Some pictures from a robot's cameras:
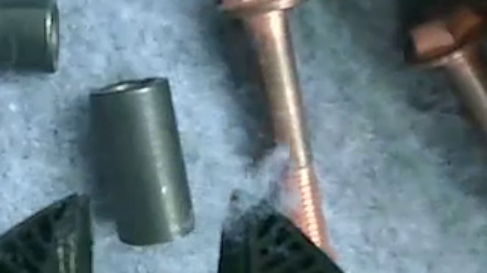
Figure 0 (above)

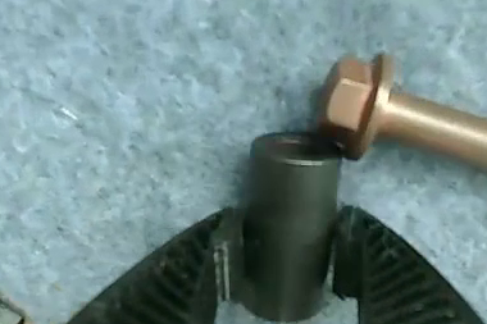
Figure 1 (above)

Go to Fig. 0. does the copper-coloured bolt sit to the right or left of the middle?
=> Right.
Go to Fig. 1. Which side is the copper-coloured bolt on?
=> Right.
